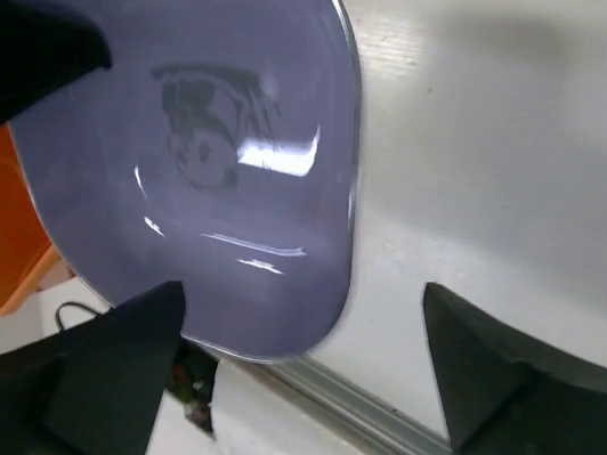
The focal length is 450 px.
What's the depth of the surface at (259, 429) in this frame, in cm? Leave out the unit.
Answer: 52
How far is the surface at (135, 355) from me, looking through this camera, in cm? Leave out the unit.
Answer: 11
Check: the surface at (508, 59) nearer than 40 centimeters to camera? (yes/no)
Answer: yes
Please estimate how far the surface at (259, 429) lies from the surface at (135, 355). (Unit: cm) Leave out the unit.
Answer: 46
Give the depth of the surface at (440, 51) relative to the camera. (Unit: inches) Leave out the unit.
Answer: 12
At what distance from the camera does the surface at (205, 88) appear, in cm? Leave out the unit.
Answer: 17
